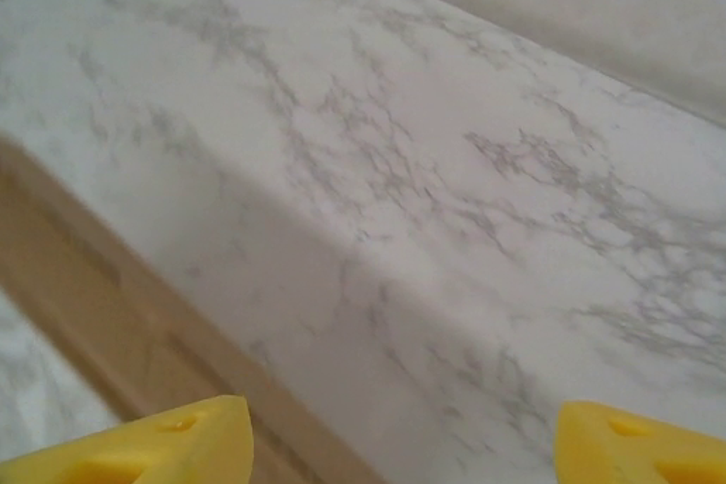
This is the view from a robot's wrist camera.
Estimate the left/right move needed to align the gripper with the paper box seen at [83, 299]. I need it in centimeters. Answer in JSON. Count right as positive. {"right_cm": -14.1}
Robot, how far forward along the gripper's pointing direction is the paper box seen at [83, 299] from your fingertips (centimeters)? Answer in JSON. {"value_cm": 13.2}
